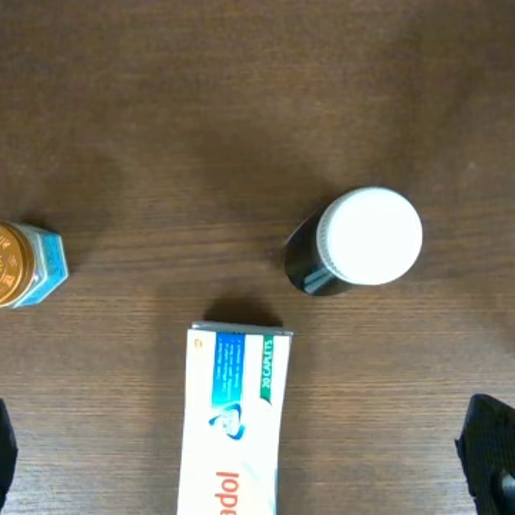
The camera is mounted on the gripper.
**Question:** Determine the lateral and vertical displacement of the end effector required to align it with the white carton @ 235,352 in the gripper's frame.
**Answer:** left 0.003 m; down 0.065 m

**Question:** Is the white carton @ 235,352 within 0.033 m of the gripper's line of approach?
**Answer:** no

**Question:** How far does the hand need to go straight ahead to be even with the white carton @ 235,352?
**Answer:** approximately 0.108 m

